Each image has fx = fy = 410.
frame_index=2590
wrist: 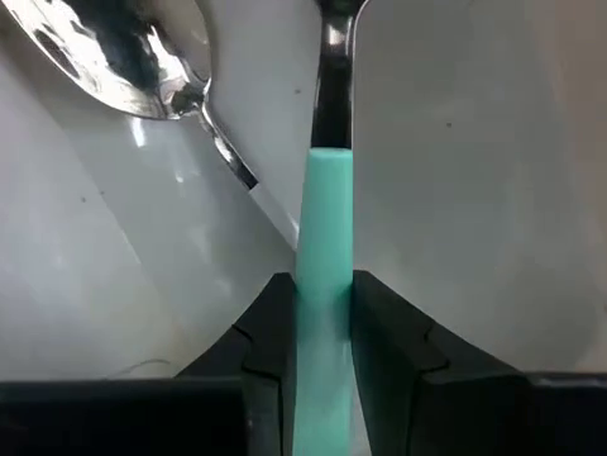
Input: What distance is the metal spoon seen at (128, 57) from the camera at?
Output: About 9.3 cm
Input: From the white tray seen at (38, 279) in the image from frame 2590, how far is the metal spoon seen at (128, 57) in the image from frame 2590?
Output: About 6.9 cm
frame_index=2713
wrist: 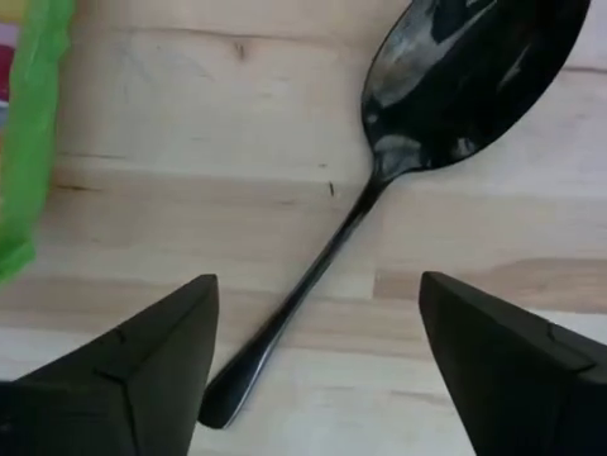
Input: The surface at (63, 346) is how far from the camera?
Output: About 17.9 cm
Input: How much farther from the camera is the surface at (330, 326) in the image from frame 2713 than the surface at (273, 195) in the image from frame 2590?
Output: 5.4 cm
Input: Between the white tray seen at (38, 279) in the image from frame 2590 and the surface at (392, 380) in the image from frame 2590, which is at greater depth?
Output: The white tray seen at (38, 279) in the image from frame 2590
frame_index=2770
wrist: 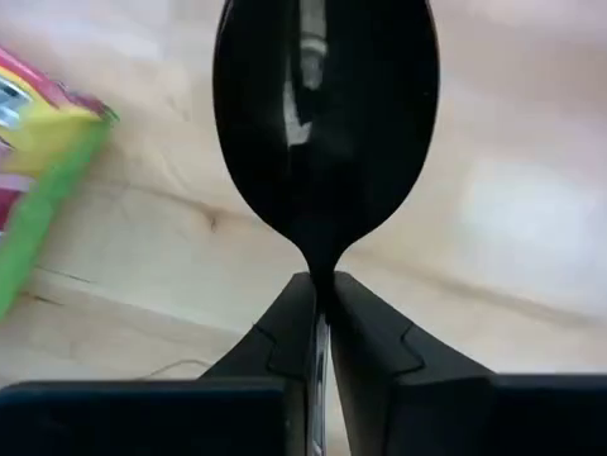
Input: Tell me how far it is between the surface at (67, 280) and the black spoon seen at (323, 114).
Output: About 12.8 cm
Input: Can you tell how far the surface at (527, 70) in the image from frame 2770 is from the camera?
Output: About 13.6 cm
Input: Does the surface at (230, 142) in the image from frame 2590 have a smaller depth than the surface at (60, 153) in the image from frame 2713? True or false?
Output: True
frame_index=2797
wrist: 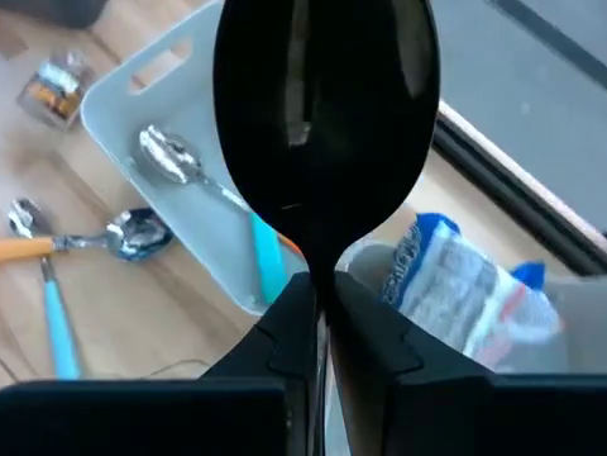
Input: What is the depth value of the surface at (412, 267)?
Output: About 24.7 cm
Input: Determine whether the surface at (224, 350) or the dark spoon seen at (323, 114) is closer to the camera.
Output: The dark spoon seen at (323, 114)
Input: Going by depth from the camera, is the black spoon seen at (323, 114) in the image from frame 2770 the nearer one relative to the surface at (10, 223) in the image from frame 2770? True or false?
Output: True
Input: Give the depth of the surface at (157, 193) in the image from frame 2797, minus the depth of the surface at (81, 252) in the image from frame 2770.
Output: 17.2 cm
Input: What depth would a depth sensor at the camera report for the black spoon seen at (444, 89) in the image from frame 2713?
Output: About 11.5 cm
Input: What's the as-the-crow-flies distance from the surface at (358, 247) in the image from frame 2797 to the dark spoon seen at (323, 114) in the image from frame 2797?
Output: About 17.4 cm
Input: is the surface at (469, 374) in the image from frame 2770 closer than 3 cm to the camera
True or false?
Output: False
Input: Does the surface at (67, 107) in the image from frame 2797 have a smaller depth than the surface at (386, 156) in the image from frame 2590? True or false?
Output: False
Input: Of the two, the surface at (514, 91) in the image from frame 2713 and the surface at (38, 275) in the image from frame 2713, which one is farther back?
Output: The surface at (38, 275) in the image from frame 2713
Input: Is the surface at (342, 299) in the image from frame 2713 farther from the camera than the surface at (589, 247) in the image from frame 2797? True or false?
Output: False
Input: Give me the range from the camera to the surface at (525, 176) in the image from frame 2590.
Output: About 11.8 cm
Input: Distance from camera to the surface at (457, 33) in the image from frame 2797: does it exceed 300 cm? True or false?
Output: False
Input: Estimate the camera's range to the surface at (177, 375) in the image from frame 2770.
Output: About 16.3 cm
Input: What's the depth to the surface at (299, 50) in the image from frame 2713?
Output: About 12.5 cm
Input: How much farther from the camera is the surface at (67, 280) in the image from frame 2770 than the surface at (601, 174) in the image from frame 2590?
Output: 3.9 cm
